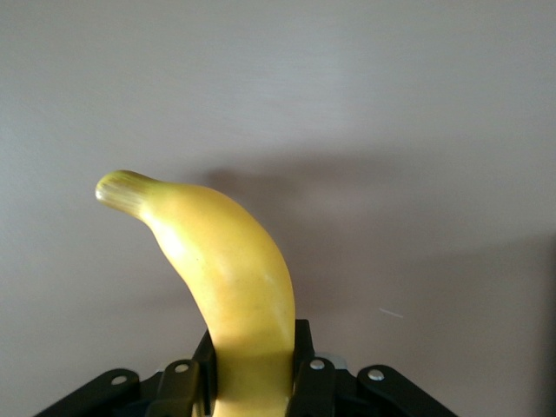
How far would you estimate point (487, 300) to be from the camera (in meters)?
0.251

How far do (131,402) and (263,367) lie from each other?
45 millimetres

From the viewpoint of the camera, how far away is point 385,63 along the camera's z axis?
0.705 ft

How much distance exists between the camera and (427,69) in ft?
0.705

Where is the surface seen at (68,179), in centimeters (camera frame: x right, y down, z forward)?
(-15.1, -2.3, 23.8)

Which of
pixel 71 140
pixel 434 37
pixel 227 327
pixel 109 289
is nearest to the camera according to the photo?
pixel 227 327

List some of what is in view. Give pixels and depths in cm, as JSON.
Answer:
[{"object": "banana", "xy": [221, 278], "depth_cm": 12.5}]

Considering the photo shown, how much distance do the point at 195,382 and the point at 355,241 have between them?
6.33 inches

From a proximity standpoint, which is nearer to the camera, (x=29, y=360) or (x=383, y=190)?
(x=383, y=190)

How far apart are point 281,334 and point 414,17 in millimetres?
204

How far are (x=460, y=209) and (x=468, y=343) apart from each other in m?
0.109

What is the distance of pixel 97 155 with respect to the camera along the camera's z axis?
0.233 meters

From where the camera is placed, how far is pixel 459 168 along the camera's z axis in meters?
0.229

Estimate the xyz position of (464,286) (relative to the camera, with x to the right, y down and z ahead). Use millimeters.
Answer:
(136, 55, 249)

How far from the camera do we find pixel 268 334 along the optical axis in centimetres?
12.6

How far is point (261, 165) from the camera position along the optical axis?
0.763 feet

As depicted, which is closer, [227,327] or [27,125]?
[227,327]

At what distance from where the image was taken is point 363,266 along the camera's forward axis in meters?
0.247
